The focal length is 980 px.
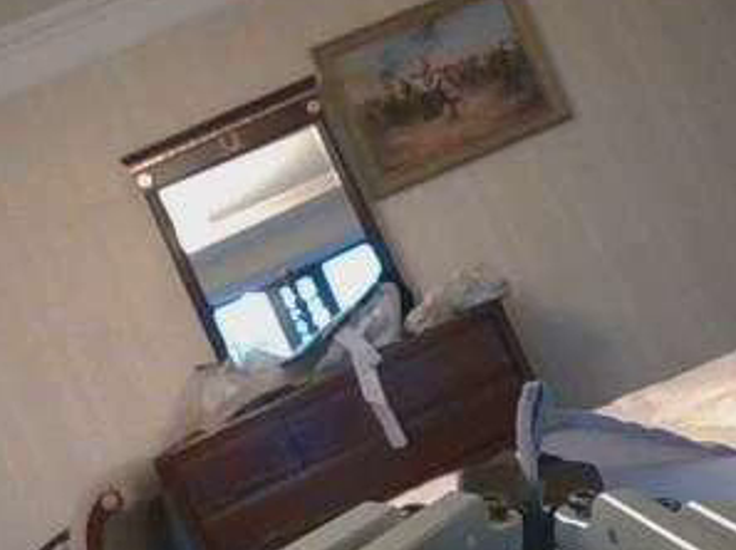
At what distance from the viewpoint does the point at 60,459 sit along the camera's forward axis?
3585mm

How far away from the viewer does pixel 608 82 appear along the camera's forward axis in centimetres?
366.2

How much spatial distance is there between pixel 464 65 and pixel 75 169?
148.1cm

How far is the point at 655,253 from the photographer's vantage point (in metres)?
3.60

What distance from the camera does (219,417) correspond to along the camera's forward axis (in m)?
3.15

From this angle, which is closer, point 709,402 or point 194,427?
point 709,402

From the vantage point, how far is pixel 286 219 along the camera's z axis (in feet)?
11.80

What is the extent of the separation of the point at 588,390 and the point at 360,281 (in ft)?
3.03

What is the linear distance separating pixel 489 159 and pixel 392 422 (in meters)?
1.15

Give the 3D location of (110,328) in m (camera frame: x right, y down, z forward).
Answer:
(-0.915, 0.191, 3.620)

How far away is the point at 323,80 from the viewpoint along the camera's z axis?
367.0cm

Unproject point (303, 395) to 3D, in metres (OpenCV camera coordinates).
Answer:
(-0.195, 0.374, 3.089)

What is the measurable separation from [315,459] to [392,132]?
1.27 meters

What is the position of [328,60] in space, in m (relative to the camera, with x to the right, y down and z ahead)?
(-0.143, -0.802, 3.679)

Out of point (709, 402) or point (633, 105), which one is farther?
point (633, 105)

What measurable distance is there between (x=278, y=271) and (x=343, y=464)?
82.8 cm

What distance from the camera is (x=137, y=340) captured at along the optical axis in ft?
11.86

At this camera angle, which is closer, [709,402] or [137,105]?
[709,402]

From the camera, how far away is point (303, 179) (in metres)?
3.61

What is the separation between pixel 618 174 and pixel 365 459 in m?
1.46

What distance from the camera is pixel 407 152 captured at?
364.6 cm
